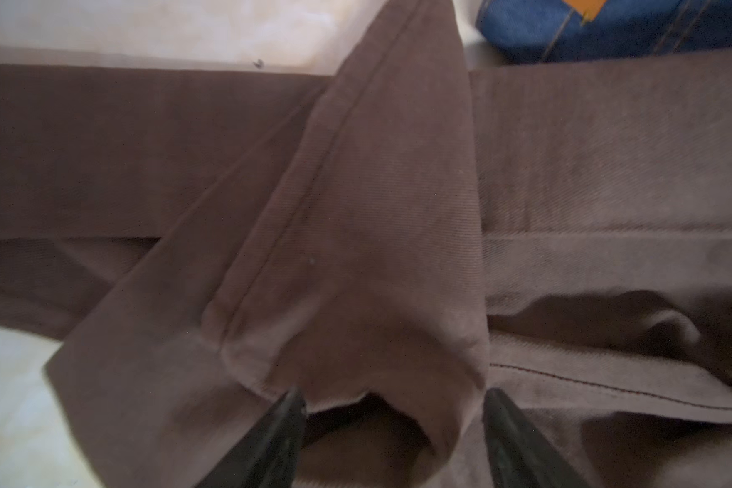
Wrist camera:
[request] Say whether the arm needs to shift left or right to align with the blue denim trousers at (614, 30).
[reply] Right.
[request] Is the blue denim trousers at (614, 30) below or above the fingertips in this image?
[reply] Above.
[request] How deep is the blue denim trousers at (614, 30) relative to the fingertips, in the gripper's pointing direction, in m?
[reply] 0.102 m.
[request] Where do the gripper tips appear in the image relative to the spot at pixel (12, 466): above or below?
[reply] Above.
